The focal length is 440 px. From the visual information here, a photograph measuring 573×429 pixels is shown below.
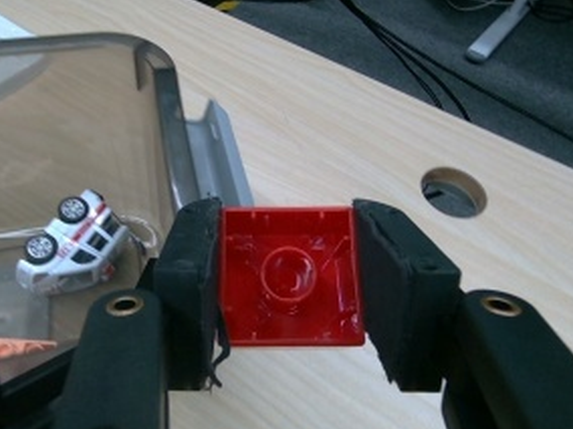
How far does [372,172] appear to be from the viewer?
1.135 feet

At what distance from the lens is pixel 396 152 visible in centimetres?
36.1

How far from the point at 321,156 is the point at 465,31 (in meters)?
1.567

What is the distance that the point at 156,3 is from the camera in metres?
0.456

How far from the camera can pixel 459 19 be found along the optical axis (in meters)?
1.690

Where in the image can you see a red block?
(289,274)

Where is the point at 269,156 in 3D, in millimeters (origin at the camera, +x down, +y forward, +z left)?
(-46, 343, 14)

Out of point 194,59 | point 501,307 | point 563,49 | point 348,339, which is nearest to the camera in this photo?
point 501,307

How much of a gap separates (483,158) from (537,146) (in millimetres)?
1127

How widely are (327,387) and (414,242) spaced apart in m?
0.189

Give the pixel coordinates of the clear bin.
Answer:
[160,93]

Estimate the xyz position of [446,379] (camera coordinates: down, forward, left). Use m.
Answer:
(0.028, 0.076, -0.027)

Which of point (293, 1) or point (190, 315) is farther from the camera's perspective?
point (293, 1)

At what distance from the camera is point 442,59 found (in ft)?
5.006

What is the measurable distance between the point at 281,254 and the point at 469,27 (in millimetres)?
1846

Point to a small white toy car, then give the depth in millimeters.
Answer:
[71, 242], 230 millimeters

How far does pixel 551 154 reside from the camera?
4.323 feet

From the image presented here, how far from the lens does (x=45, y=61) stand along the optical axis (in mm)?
200

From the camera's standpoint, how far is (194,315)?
0.072 metres

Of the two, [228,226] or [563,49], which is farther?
[563,49]
